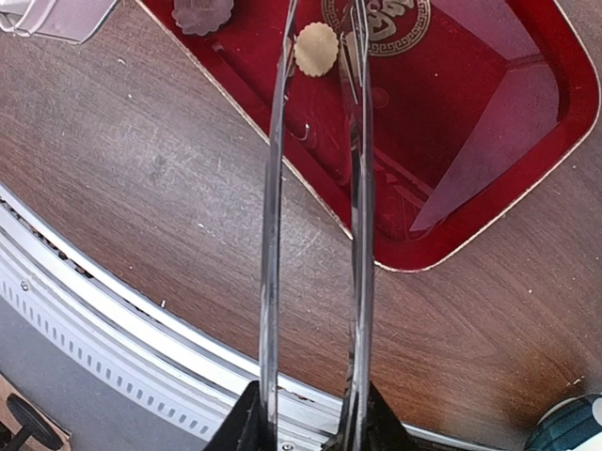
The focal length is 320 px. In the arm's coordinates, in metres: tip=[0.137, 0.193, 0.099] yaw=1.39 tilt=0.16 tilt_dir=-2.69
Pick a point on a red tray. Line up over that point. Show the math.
Red tray: at (485, 89)
Where the gripper would land: (325, 274)
Error right in the picture ≈ 0.086 m
Error up in the picture ≈ 0.104 m
Picture right, in the arm's axes = (cos(yaw), sin(yaw)) = (cos(1.39), sin(1.39)) = (0.180, 0.984)
Picture up, in the arm's axes = (-sin(yaw), cos(yaw)) = (-0.984, 0.180)
Move = error right × picture right + error up × picture up = 0.086 × (0.180, 0.984) + 0.104 × (-0.984, 0.180) = (-0.087, 0.103) m
Target = tip + move = (0.137, 0.193) + (-0.087, 0.103) = (0.050, 0.296) m
Distance to move = √((-0.087)² + 0.103²) = 0.135 m
Already lined up (within 0.02 m)? 0.135 ≥ 0.02, so no
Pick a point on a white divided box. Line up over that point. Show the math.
White divided box: at (71, 21)
Where the gripper would land: (325, 274)
Error right in the picture ≈ -0.137 m
Error up in the picture ≈ 0.156 m
Picture right, in the arm's axes = (cos(yaw), sin(yaw)) = (cos(1.39), sin(1.39)) = (0.180, 0.984)
Picture up, in the arm's axes = (-sin(yaw), cos(yaw)) = (-0.984, 0.180)
Move = error right × picture right + error up × picture up = -0.137 × (0.180, 0.984) + 0.156 × (-0.984, 0.180) = (-0.178, -0.107) m
Target = tip + move = (0.137, 0.193) + (-0.178, -0.107) = (-0.041, 0.086) m
Distance to move = √((-0.178)² + (-0.107)²) = 0.208 m
Already lined up (within 0.02 m)? 0.208 ≥ 0.02, so no
